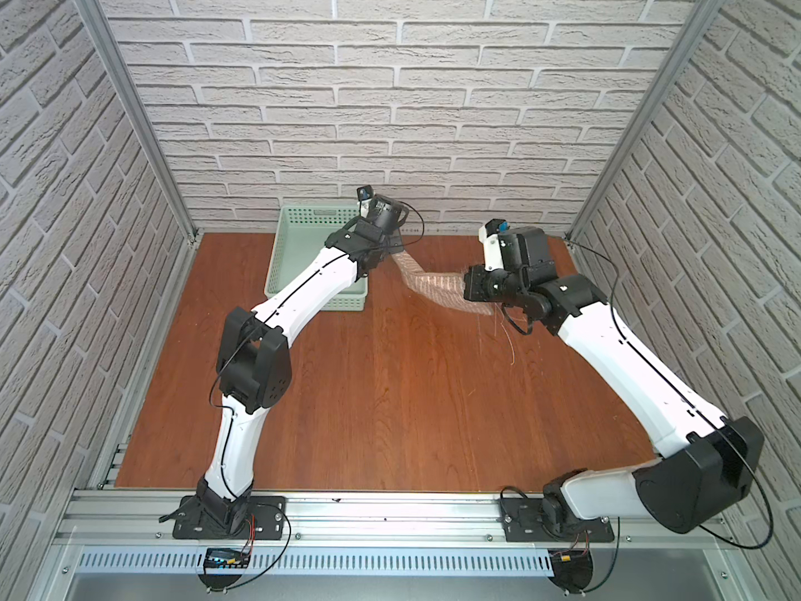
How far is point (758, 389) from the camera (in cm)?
68.3
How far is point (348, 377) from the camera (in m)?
0.941
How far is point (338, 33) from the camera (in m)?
0.834
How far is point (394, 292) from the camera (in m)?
1.095
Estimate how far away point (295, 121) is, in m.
0.987
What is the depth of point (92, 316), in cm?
82.1
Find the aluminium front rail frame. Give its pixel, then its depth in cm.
(412, 533), 75.2 cm
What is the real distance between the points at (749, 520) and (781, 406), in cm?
22.6
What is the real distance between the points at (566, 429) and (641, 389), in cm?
48.5
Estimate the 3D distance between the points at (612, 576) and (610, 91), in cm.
98.4
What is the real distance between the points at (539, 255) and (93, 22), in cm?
94.0
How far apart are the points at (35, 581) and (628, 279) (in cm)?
138.5
